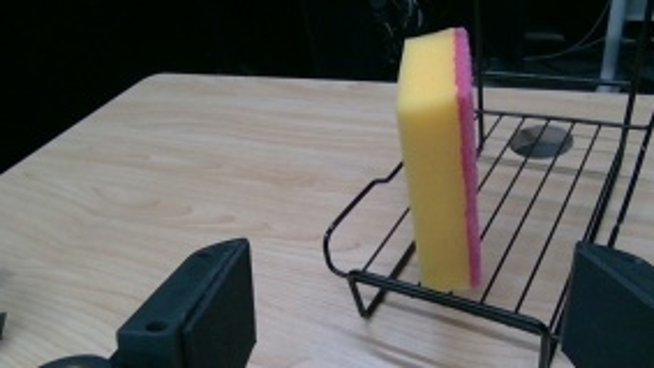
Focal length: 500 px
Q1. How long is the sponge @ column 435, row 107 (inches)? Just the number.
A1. 4.8

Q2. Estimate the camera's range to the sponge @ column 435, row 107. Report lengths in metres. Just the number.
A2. 0.194

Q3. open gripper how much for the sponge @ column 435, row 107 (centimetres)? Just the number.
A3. 2.8

